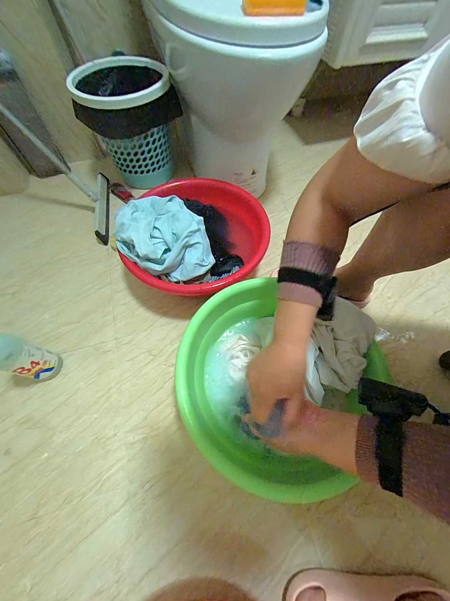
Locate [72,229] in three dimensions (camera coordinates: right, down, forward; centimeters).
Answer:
(-47.2, -21.9, 70.8)

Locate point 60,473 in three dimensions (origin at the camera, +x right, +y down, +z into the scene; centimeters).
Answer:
(-31.3, 32.9, 43.5)

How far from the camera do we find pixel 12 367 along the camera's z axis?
42.0 centimetres

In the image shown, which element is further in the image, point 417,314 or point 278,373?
point 417,314

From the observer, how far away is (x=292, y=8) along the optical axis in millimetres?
394

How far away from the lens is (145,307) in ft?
1.964

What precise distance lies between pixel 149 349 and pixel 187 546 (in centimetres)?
35.9

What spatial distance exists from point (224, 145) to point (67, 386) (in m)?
0.780

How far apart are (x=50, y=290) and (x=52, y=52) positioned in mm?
686

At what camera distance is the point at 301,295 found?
1.051ft

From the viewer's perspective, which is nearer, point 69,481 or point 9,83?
point 69,481

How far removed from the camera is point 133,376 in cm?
52.1

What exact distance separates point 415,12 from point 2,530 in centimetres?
148.9

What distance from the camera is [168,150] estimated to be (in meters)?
0.738

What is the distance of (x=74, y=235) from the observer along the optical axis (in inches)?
27.58

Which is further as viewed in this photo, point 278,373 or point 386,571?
point 386,571

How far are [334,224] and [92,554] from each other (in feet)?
2.115

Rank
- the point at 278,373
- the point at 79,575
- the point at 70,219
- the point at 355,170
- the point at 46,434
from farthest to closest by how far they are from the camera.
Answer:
the point at 70,219, the point at 46,434, the point at 79,575, the point at 278,373, the point at 355,170

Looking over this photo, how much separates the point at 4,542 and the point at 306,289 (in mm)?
652

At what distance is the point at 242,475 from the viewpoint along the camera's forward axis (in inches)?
13.11

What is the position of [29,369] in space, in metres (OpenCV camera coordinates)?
(-0.383, 0.135, 0.447)

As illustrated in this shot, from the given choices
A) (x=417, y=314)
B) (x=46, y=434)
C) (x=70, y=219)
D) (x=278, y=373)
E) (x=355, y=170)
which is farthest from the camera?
(x=70, y=219)

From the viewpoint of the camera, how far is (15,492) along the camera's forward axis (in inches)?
16.59
